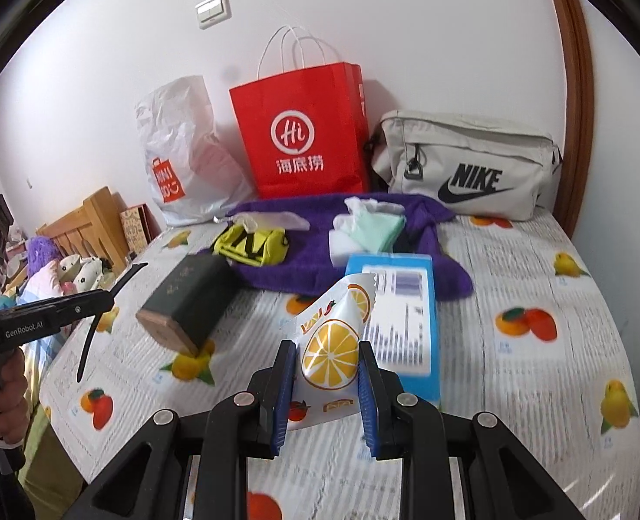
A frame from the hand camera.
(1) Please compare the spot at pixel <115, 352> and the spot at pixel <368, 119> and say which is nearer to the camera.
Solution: Closer: the spot at pixel <115, 352>
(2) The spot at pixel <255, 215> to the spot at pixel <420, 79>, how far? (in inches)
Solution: Approximately 16.8 in.
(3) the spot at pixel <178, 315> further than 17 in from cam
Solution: no
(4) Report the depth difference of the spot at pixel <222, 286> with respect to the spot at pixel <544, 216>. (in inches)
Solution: Something like -3.1 in.
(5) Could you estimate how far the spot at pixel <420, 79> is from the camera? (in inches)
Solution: It's roughly 16.8 in from the lens.
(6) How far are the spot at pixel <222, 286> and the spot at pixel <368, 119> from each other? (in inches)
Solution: Straight line: 17.5 in.
